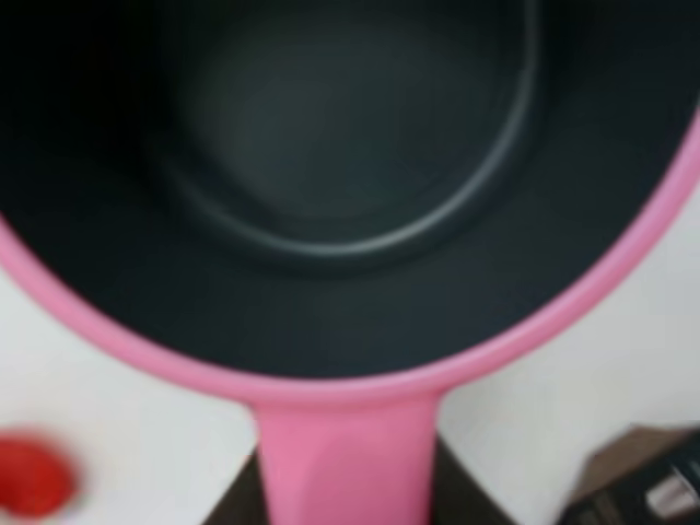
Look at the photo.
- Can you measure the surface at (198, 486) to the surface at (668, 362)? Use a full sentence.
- distance from the surface at (198, 486) to the surface at (668, 362) is roughly 18.7 cm
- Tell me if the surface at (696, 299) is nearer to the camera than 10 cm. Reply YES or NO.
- NO.
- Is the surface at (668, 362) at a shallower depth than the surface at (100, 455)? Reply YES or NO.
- YES.
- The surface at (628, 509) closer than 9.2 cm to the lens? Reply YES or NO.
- NO.
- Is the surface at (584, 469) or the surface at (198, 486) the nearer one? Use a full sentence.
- In the comparison between the surface at (584, 469) and the surface at (198, 486), the closer to the camera is the surface at (584, 469).
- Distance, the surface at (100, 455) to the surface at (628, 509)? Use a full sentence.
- The surface at (628, 509) lies at a distance from the surface at (100, 455) of about 20.5 cm.
